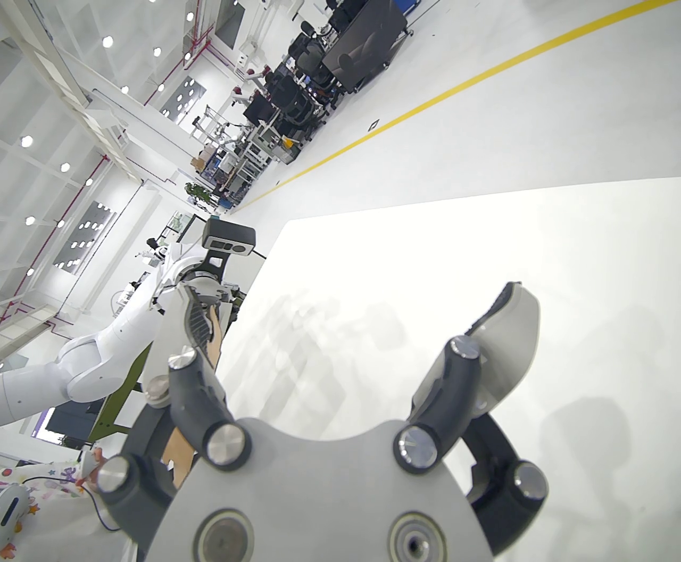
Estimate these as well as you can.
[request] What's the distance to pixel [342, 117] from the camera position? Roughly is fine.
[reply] That's 11 ft.
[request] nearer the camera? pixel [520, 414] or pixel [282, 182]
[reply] Pixel [520, 414] is closer to the camera.
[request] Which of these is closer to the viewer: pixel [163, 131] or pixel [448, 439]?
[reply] The closer one is pixel [448, 439].
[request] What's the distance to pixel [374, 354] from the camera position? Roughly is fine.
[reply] Looks like 1 ft.
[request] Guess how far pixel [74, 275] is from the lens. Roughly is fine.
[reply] Close to 17 ft.
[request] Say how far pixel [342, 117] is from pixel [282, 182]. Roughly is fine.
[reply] Somewhere around 4 ft.
